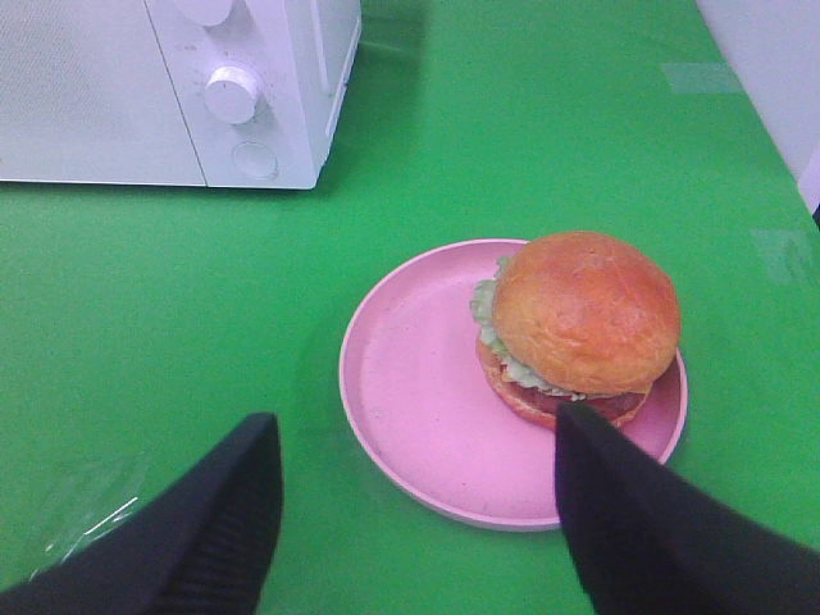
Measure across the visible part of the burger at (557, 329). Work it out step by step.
Physical size ~ 10.9 cm
Endpoints: (479, 333), (680, 325)
Apparent size = sqrt((680 - 479)**2 + (333 - 325)**2) = 201 px
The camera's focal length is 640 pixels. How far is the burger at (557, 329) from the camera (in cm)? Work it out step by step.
Depth = focal length * physical size / apparent size = 640 * 10.9 / 201 = 34.7 cm
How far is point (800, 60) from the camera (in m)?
0.549
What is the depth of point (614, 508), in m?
0.085
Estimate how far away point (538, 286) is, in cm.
33.8
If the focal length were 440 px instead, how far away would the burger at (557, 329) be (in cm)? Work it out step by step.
Depth = focal length * physical size / apparent size = 440 * 10.9 / 201 = 23.9 cm
